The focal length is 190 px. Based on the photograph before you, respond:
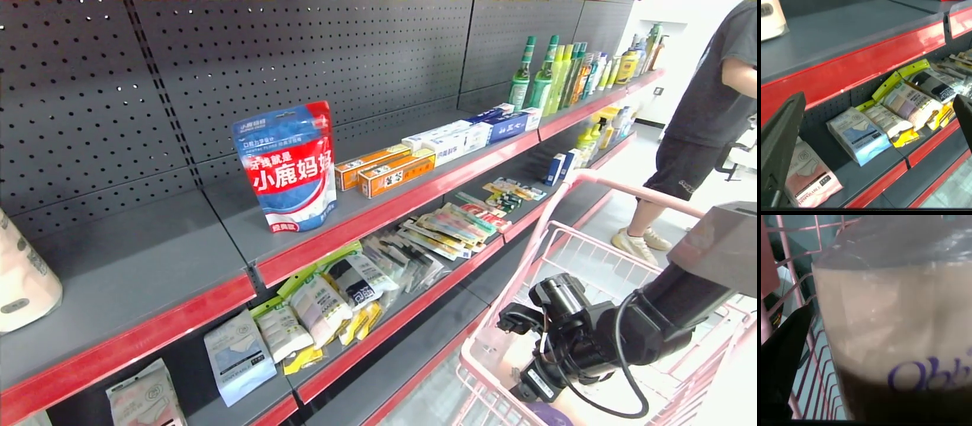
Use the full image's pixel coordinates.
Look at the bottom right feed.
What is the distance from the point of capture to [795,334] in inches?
4.41

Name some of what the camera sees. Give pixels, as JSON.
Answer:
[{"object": "pale pack", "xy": [916, 296]}]

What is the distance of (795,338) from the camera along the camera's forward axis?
0.363ft

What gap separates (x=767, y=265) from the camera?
0.349ft

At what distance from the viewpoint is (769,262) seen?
0.359ft

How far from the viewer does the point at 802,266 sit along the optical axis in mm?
715

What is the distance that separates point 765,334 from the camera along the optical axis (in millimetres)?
101

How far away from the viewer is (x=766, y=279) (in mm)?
103

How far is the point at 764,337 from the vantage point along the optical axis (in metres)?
0.10
